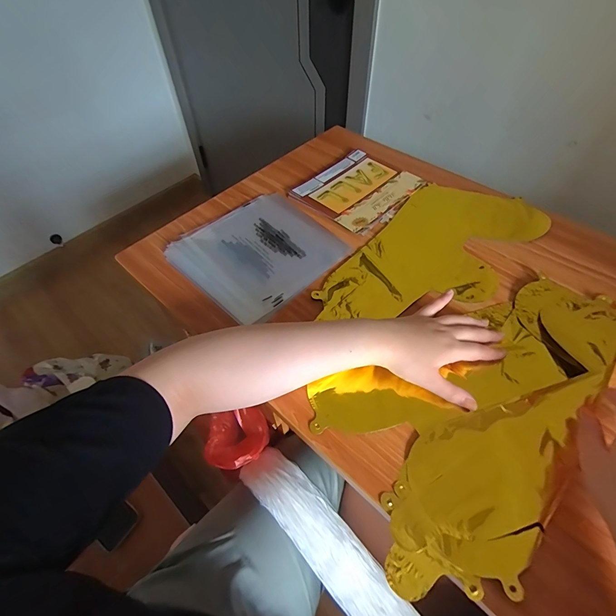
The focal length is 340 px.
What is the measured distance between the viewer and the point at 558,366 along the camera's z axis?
0.414 metres

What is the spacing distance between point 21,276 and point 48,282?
9.4 cm

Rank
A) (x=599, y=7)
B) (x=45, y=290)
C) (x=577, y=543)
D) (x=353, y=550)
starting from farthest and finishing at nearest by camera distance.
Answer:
1. (x=45, y=290)
2. (x=599, y=7)
3. (x=353, y=550)
4. (x=577, y=543)

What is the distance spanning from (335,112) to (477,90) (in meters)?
0.370

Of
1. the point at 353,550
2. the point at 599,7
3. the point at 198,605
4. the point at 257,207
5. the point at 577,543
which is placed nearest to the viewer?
the point at 577,543

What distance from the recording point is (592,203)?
1.036 m

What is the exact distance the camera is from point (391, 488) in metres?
0.342

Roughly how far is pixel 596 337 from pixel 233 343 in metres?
0.444

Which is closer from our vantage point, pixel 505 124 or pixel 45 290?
pixel 505 124

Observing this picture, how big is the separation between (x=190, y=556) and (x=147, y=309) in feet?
4.099

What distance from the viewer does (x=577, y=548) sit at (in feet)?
0.983

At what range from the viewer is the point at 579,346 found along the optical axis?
0.422m

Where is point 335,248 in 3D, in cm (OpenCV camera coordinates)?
(4.3, -9.3, 53.7)

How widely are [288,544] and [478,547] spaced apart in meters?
0.296

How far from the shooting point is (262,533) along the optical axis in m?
0.495

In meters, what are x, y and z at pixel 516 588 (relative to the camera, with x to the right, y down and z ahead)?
(0.174, 0.234, 0.287)

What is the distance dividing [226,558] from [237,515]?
0.055m

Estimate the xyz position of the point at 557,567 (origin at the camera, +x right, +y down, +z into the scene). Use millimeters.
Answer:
(214, 222, 293)

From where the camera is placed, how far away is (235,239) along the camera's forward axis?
55.2cm

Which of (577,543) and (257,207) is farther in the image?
(257,207)

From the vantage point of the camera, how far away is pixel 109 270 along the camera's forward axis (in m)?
1.484

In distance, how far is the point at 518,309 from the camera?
465 millimetres
